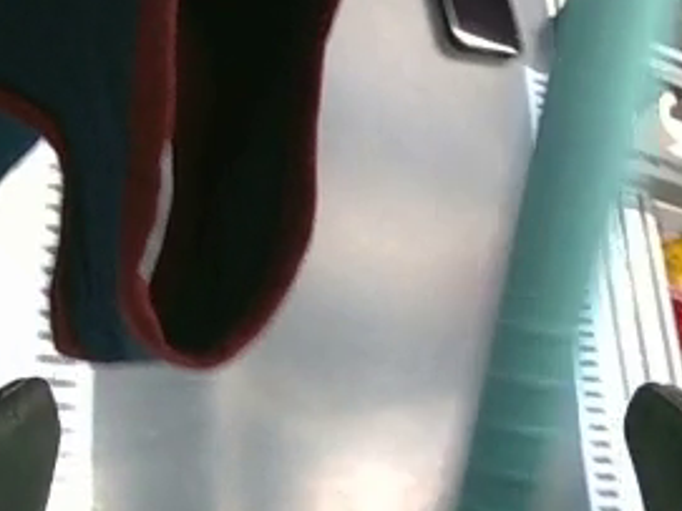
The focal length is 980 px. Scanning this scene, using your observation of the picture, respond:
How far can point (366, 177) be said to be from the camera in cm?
61.3

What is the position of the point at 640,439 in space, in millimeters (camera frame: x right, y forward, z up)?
(44, 144, -27)

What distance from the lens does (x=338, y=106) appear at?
0.621 m

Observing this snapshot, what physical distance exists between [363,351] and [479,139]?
0.203 m

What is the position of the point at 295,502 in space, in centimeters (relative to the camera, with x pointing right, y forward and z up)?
(-2.3, 50.5, -12.7)

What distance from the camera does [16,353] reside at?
17.66 inches

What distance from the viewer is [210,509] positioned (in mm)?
477

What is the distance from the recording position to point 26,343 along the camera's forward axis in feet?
1.487

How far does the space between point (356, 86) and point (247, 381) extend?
0.221 meters

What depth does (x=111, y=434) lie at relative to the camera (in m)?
0.462

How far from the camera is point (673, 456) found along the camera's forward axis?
0.128m

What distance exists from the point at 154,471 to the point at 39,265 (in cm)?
11.3

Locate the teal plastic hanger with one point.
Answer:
[572,235]

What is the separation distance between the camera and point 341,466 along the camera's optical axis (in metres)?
0.529
